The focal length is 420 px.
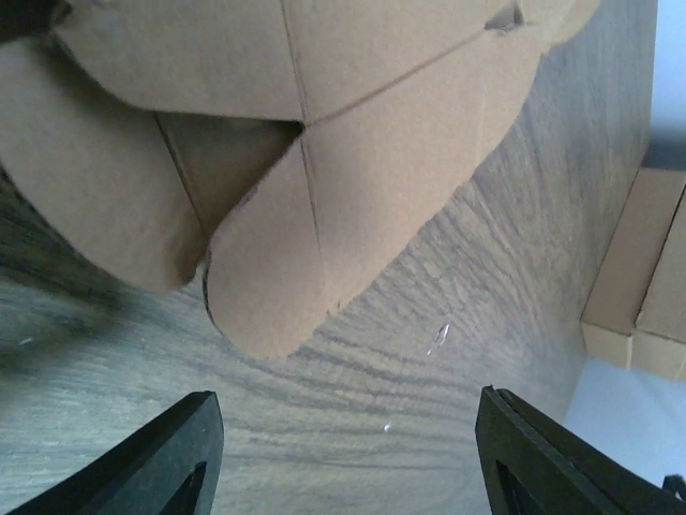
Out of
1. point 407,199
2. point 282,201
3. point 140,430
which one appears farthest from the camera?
point 407,199

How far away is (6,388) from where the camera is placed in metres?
0.09

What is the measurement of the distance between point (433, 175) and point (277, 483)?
0.437 ft

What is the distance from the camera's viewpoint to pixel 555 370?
545 millimetres

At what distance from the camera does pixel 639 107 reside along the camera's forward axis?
0.52 metres

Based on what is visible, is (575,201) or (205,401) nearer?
(205,401)

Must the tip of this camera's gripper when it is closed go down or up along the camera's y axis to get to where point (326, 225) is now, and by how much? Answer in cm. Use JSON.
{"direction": "up", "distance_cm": 4.4}

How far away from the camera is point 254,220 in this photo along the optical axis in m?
0.09

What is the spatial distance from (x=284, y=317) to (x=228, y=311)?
2.2 cm

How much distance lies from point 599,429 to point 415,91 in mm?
800

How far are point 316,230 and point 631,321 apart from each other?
0.59 m

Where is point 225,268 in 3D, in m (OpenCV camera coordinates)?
(-0.023, 0.001, 0.079)

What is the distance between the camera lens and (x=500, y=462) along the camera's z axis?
0.289ft

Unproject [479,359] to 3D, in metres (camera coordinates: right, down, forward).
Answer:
(0.097, 0.072, 0.307)

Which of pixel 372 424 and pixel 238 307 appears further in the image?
pixel 372 424

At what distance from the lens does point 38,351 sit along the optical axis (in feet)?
0.29

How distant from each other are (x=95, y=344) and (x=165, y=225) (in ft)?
0.16

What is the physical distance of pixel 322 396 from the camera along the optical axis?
171 millimetres

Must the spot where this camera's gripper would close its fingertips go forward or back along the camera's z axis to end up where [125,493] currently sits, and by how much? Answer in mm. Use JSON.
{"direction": "back", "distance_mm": 35}

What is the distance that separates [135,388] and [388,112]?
4.05 inches

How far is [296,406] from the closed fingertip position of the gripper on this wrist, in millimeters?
72

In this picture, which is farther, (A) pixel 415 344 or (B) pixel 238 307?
(A) pixel 415 344

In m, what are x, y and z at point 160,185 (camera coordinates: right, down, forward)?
(-0.031, -0.013, 0.070)

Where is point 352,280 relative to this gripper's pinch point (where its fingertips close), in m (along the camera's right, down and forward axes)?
(0.001, -0.029, 0.036)

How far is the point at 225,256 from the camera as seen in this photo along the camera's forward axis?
0.259 ft

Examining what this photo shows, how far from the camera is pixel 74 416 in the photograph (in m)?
0.10

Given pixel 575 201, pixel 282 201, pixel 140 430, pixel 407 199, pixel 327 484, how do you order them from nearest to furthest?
pixel 140 430 < pixel 282 201 < pixel 407 199 < pixel 327 484 < pixel 575 201
